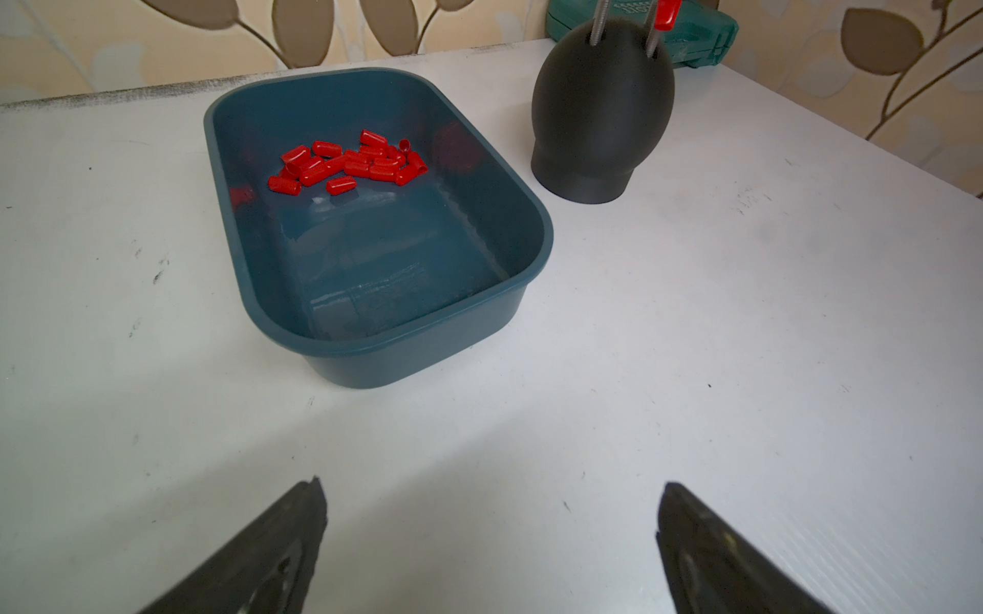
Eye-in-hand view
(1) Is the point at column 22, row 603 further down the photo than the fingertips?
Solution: Yes.
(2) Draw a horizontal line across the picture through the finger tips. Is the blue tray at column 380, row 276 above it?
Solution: Yes.
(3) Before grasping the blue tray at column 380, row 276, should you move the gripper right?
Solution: No.
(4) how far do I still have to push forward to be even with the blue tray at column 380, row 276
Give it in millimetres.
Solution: ~169 millimetres.
